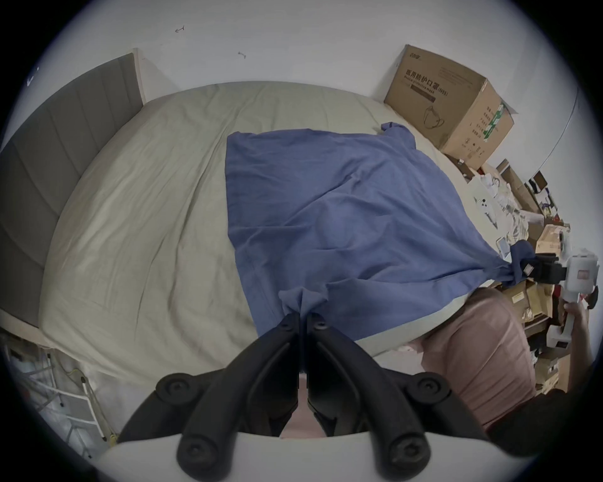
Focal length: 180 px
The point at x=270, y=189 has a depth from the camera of 28.2 cm.
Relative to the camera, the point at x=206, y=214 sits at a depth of 24.8 cm.
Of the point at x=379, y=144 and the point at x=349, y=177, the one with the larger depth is the point at x=379, y=144.
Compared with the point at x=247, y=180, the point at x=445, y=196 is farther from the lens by 8.9 cm.
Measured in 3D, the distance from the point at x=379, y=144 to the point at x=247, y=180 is 37.1 cm.
